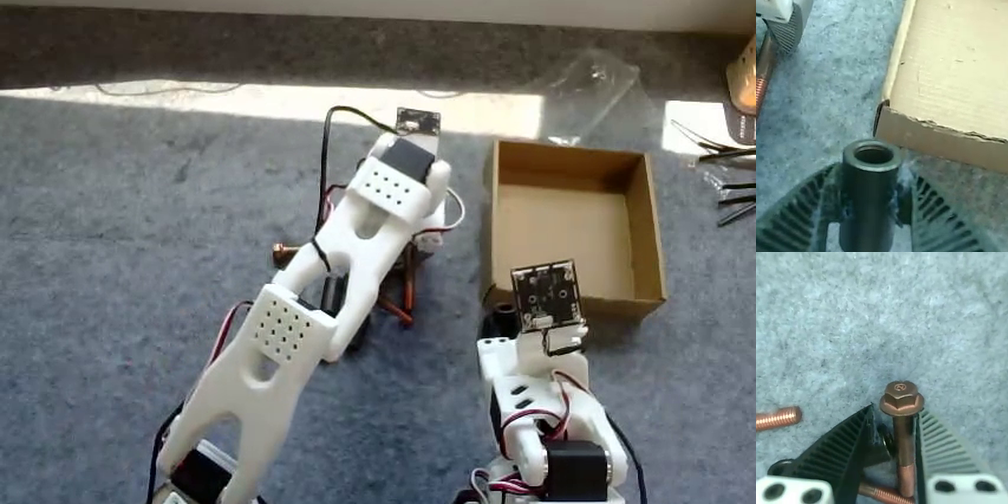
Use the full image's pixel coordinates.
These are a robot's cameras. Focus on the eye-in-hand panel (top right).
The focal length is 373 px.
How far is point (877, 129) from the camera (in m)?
0.192
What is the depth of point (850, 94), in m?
0.216
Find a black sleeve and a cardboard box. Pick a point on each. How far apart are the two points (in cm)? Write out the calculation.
Black sleeve: at (870, 214), depth: about 11.3 cm
Cardboard box: at (988, 149), depth: about 17.5 cm
Gap in the image plane: about 5.3 cm
Depth gap = 17.5 - 11.3 = 6.2 cm
Distance = sqrt(gap in the image plane^2 + depth gap^2) = sqrt(5.3^2 + 6.2^2) = 8.2 cm
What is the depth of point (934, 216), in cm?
10.0
